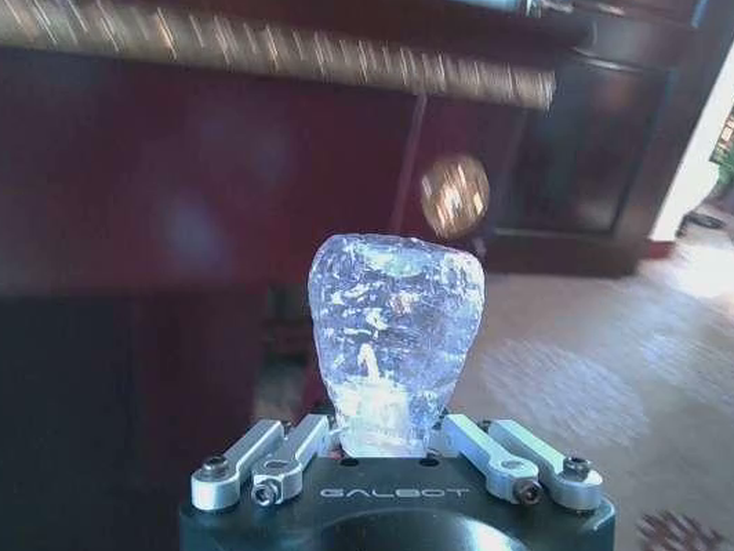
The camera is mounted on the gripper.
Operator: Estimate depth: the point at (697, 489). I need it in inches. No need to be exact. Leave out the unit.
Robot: 47
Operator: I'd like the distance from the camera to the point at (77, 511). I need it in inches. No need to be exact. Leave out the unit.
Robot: 31
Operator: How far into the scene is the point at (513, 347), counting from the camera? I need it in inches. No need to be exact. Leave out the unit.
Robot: 62
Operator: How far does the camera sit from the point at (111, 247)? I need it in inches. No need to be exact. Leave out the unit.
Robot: 10
